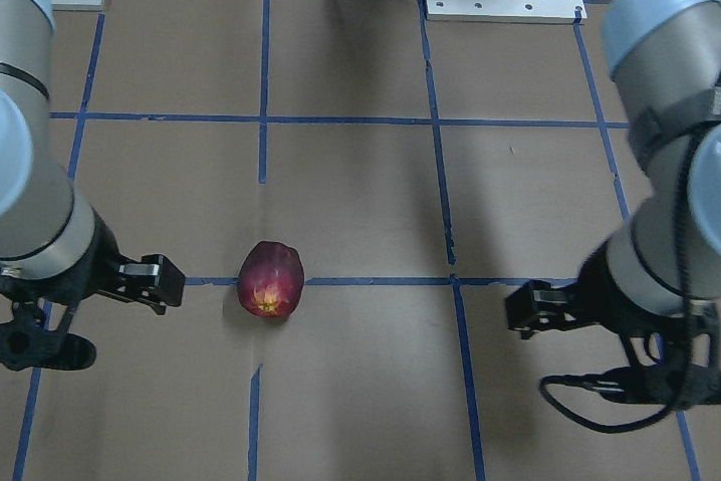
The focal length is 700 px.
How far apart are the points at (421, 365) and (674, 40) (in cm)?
49.4
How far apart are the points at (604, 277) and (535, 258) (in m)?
0.395
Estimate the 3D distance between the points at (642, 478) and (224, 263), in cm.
52.6
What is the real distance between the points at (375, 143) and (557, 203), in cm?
25.5
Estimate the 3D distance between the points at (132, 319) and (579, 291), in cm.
51.4
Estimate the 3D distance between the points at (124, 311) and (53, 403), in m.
0.123
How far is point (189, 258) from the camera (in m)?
0.863
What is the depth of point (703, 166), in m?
0.383
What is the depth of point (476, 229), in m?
0.903
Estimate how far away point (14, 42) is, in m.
0.426
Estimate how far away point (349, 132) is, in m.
0.966
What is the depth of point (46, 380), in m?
0.778
